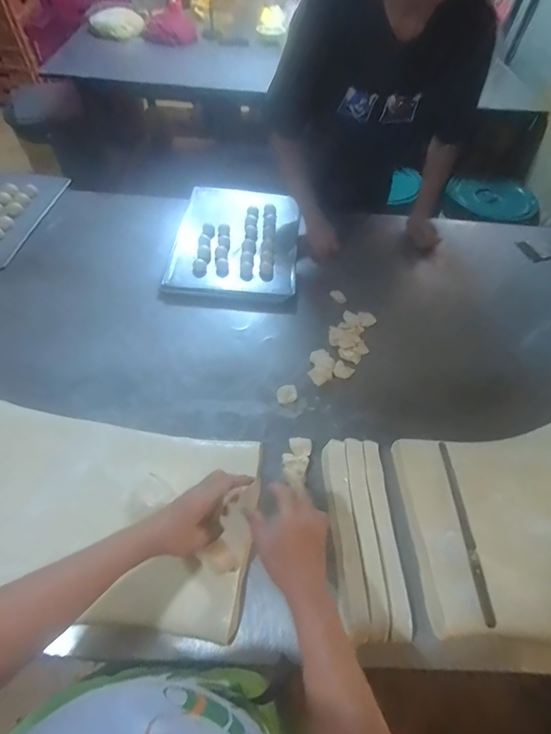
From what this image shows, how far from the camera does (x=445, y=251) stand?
1.164 m

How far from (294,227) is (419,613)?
3.233ft

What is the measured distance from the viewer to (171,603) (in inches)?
22.79

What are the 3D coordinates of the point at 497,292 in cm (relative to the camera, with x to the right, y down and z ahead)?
(65.6, -22.2, 111.2)

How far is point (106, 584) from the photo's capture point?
1.425 feet

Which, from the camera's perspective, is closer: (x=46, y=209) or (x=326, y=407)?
(x=326, y=407)

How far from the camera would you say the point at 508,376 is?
1039 millimetres

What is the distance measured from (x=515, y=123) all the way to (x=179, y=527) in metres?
2.435

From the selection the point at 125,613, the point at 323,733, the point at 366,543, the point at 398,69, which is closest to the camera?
the point at 323,733

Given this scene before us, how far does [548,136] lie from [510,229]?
3.581ft

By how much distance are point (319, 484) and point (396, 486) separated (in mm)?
145

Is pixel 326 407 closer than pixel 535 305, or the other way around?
pixel 326 407

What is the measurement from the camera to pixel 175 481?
68.6 centimetres

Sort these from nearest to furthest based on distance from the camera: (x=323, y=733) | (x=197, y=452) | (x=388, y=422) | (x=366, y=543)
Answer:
(x=323, y=733) < (x=366, y=543) < (x=197, y=452) < (x=388, y=422)

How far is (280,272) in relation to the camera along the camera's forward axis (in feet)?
3.298

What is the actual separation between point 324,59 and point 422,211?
0.505m

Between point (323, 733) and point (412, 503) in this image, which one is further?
point (412, 503)

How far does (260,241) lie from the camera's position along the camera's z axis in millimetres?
1070

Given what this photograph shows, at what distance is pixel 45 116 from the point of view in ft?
6.675

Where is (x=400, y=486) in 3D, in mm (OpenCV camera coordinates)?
(234, 222, 702)

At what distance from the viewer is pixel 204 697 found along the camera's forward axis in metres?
0.351

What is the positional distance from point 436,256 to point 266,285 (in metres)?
0.572

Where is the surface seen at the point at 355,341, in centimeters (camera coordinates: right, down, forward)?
(18.9, -5.9, 88.6)
